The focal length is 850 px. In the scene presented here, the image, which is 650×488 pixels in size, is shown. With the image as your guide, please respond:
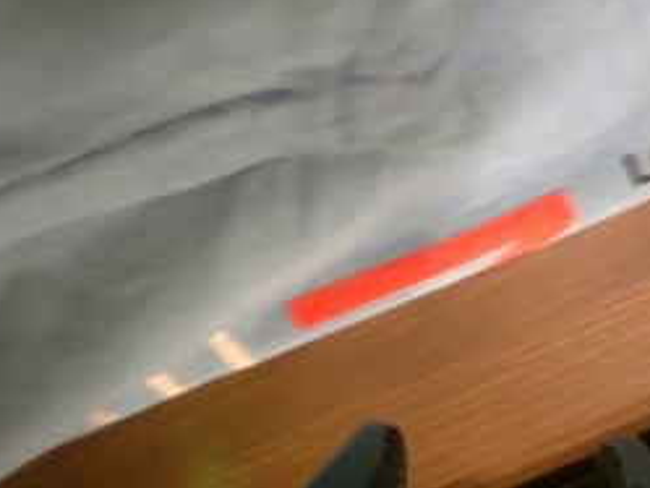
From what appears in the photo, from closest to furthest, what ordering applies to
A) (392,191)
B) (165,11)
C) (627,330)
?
(165,11), (392,191), (627,330)

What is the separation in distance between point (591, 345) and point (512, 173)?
8.0cm

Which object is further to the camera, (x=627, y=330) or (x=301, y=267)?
(x=627, y=330)

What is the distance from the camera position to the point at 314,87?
0.128m

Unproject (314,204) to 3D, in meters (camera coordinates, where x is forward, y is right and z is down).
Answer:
(0.148, -0.001, -0.007)

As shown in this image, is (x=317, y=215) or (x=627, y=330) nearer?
(x=317, y=215)

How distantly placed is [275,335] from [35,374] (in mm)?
42

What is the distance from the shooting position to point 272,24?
119 mm

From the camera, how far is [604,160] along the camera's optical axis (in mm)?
147

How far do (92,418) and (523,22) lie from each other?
0.114 m

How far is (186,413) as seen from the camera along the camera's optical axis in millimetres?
198

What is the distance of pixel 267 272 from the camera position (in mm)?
158

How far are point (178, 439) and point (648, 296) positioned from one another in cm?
11.4

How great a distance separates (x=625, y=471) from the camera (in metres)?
0.079

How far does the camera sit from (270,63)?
124mm

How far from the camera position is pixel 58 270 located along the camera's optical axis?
151 mm

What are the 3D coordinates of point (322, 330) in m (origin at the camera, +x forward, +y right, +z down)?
(0.172, 0.000, 0.017)

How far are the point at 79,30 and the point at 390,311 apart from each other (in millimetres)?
90

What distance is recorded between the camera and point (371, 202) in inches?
5.91

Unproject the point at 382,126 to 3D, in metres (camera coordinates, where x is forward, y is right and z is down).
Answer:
(0.136, 0.009, -0.019)

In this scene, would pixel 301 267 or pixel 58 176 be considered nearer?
pixel 58 176

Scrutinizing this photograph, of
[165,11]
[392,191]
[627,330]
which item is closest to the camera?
[165,11]

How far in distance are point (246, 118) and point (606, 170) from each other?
6.5 centimetres
